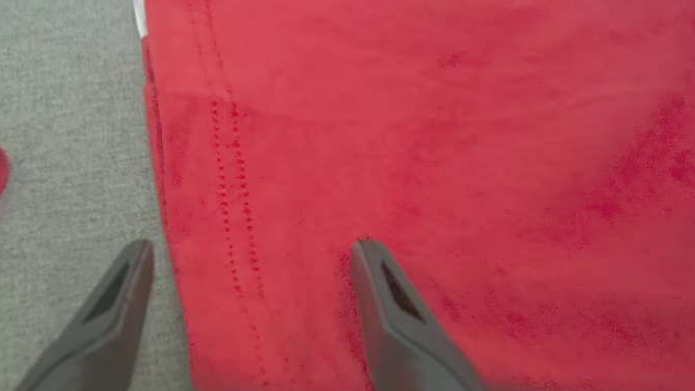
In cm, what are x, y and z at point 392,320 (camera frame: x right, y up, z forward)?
(0.7, -2.1, 8.8)

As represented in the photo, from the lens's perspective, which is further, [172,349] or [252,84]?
[252,84]

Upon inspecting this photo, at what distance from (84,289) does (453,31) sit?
4.95 inches

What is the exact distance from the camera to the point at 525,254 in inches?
4.90

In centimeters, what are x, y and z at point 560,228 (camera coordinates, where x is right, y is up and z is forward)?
(4.9, -0.8, 13.0)

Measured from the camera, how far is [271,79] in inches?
5.32

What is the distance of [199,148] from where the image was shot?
0.118 m

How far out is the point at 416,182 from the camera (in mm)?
131

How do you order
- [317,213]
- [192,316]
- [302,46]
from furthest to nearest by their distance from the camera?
1. [302,46]
2. [317,213]
3. [192,316]

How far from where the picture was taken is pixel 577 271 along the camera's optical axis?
124 millimetres

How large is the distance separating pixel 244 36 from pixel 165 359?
3.50 inches

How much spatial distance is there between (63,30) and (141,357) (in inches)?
4.34

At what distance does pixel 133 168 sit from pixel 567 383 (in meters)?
0.108

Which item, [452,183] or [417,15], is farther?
[417,15]

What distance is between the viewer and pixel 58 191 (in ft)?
0.370

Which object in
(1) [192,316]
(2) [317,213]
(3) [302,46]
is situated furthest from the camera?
(3) [302,46]

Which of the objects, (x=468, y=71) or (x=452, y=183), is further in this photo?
(x=468, y=71)

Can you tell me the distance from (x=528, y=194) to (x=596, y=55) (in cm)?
5.7

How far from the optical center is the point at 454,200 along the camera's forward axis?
0.427 feet

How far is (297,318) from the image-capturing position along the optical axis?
104 millimetres

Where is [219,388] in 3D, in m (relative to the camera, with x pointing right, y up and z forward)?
(-0.024, -0.037, 0.093)

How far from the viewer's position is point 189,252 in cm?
10.7
